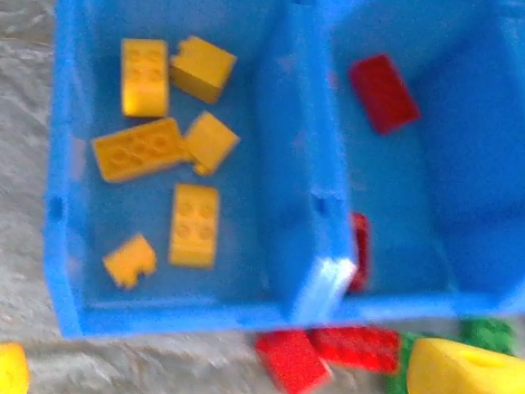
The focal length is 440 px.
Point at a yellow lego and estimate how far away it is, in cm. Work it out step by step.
Position in the image: (200, 68)
Edges: (175, 56), (226, 81)
Size in pixels = √((226 - 175)² + (81 - 56)²) = 57 px
Physical size ≈ 4.5 cm
Depth = focal length × physical size / size in pixels = 440 × 4.5 / 57 = 34.7 cm
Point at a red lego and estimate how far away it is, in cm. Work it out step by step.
Position in the image: (384, 95)
Edges: (366, 58), (400, 126)
Size in pixels = √((400 - 366)² + (126 - 58)²) = 76 px
Physical size ≈ 6.5 cm
Depth = focal length × physical size / size in pixels = 440 × 6.5 / 76 = 37.6 cm
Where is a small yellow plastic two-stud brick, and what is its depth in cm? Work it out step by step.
Position in the image: (135, 258)
Edges: (111, 277), (151, 248)
Size in pixels = √((151 - 111)² + (277 - 248)²) = 49 px
Physical size ≈ 3.3 cm
Depth = focal length × physical size / size in pixels = 440 × 3.3 / 49 = 29.6 cm
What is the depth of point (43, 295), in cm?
31.7
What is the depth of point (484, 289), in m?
0.316
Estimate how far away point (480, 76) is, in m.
0.316
